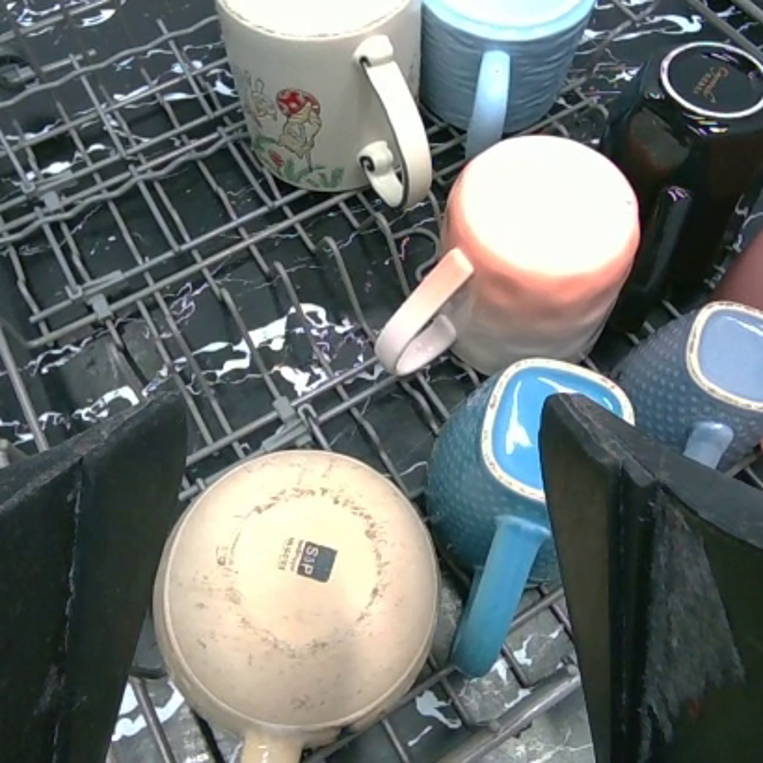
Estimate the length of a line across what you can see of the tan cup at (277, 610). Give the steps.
True size: about 9.5 cm
Opposite edges: (173, 678), (419, 518)
Size in the image = sqrt((419 - 173)^2 + (678 - 518)^2) = 293 px
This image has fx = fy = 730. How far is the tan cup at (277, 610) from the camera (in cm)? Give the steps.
Depth = focal length * true size / size in the image = 730 * 9.5 / 293 = 23.7 cm
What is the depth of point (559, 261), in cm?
29.2
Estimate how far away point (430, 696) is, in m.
0.304
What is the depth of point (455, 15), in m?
0.373
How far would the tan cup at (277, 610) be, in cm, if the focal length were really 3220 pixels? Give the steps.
Depth = focal length * true size / size in the image = 3220 * 9.5 / 293 = 104.4 cm
